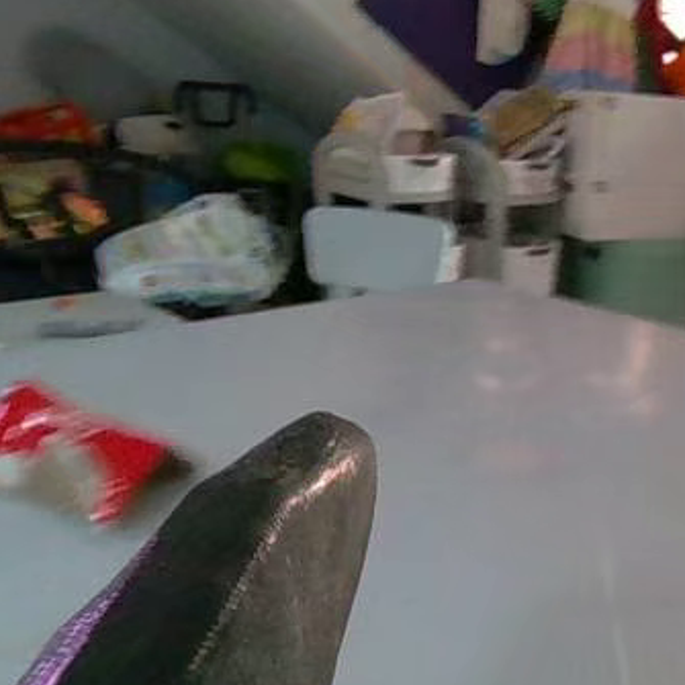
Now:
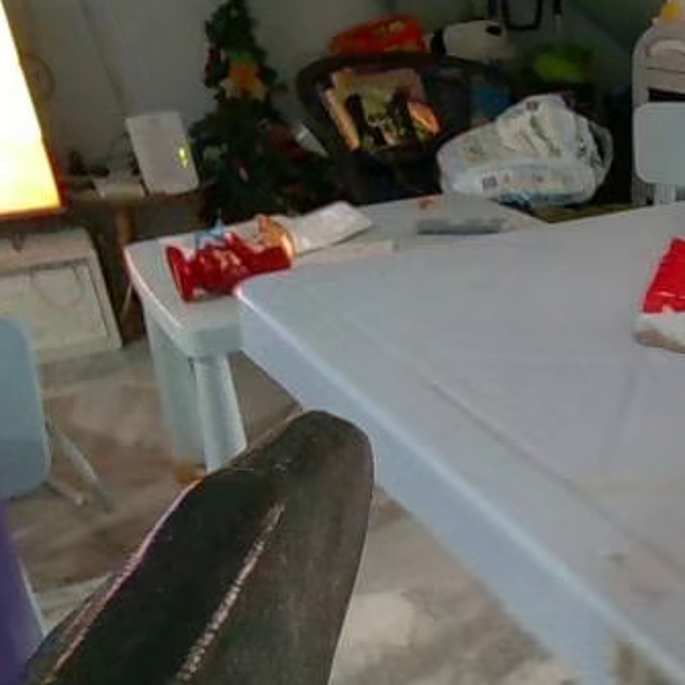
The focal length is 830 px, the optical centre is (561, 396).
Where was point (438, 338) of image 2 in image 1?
out of view
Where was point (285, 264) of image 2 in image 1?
out of view
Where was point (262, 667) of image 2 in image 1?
on the gripper
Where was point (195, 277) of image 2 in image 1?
out of view
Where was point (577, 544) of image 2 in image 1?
out of view
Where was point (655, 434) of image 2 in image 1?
out of view
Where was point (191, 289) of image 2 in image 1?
out of view
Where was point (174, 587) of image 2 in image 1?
on the gripper
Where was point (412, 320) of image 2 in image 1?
out of view
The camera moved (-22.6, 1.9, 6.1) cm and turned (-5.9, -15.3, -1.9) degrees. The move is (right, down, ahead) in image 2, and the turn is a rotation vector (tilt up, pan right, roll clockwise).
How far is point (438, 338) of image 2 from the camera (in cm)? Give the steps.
Match in image 1: out of view, so can't triangulate
Depth ≈ 43.9 cm
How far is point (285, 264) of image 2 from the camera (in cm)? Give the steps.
Match in image 1: out of view, so can't triangulate
Depth ≈ 130.3 cm
